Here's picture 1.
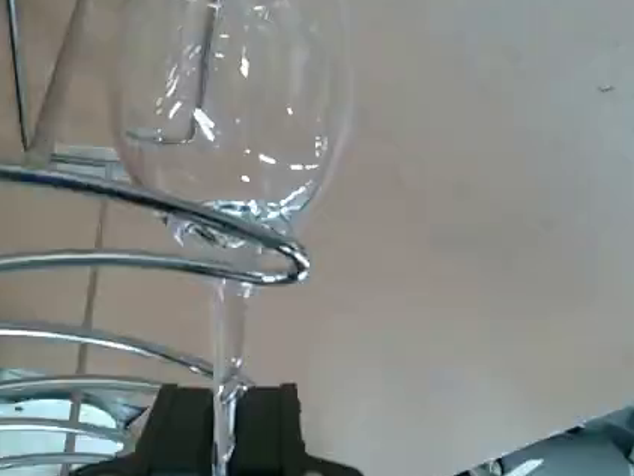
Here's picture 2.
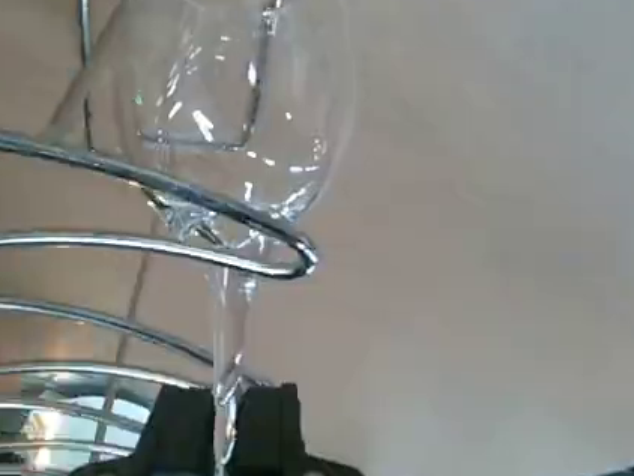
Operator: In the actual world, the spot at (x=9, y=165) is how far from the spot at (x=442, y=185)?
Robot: 13.3 in
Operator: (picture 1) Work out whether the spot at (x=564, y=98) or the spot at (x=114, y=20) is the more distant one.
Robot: the spot at (x=564, y=98)
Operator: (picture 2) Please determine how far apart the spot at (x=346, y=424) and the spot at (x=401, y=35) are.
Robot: 21.2 in
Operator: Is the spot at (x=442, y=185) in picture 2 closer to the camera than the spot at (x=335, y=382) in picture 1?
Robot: yep
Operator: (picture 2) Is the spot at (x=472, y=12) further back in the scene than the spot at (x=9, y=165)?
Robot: nope
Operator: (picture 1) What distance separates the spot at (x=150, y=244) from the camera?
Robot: 19.4 in
